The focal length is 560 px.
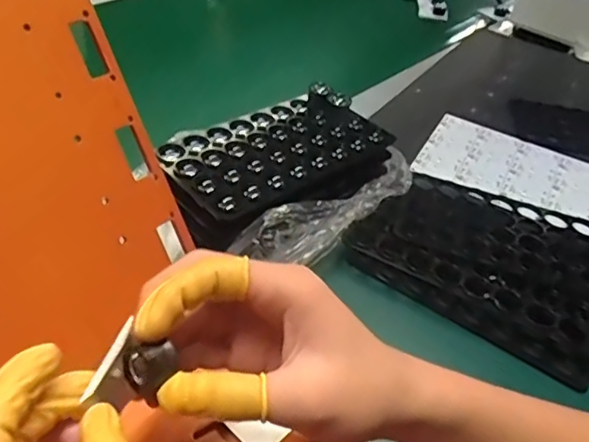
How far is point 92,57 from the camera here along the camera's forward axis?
30.2cm

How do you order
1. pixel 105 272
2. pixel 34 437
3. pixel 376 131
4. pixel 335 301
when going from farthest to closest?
pixel 376 131
pixel 105 272
pixel 335 301
pixel 34 437

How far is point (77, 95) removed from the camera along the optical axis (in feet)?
0.958

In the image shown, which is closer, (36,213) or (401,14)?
(36,213)

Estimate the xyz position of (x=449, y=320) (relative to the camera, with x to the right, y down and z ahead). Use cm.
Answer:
(11.8, 7.6, 43.9)

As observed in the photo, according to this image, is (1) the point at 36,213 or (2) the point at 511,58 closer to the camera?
(1) the point at 36,213

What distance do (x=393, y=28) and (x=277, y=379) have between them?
4.356 ft

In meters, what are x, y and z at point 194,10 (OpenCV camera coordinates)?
(-0.338, -0.713, 1.886)

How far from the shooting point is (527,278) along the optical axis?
1.469 feet

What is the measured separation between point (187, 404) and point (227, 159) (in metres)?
0.239

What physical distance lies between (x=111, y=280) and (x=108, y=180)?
0.055 m

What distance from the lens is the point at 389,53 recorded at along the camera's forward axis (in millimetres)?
1513

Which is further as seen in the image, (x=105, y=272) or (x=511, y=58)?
(x=511, y=58)

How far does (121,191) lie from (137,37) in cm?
187.9

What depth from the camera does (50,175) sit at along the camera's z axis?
0.284 meters

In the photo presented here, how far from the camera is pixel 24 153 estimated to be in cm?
27.5

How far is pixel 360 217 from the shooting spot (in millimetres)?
463

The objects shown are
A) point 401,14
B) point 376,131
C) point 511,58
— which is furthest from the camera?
point 401,14

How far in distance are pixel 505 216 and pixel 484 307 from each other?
0.100m

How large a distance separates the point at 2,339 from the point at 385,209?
0.315m

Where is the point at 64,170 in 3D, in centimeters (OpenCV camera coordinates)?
(-12.1, -2.7, 28.9)

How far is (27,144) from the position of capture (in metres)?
0.276

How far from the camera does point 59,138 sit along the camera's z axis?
0.286 meters
